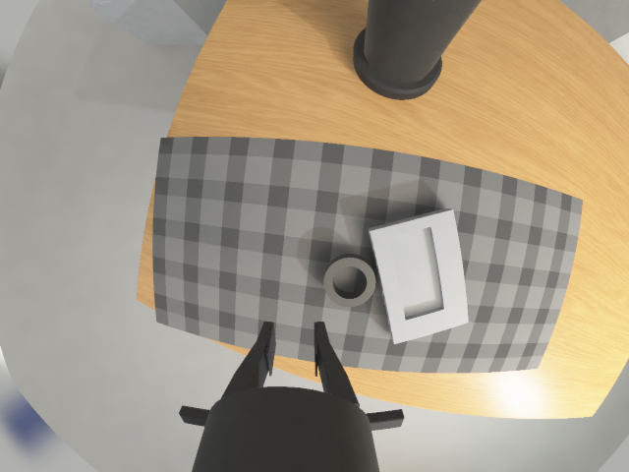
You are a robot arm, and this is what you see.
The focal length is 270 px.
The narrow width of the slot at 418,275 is 41 millimetres.
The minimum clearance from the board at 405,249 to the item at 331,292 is 4 millimetres.
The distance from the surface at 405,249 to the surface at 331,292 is 80 millimetres.
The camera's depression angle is 80°.
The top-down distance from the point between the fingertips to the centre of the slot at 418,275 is 101 millimetres.
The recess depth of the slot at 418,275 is 7 millimetres.
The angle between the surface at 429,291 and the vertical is 90°.
